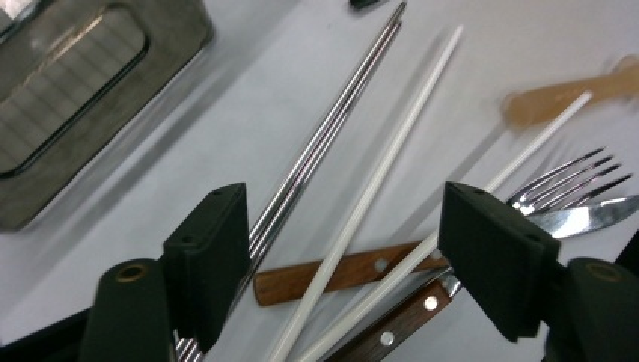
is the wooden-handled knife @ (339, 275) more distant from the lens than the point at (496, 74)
No
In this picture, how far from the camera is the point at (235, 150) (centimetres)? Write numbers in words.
Seventeen centimetres
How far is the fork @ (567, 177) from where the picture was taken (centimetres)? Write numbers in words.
Eighteen centimetres
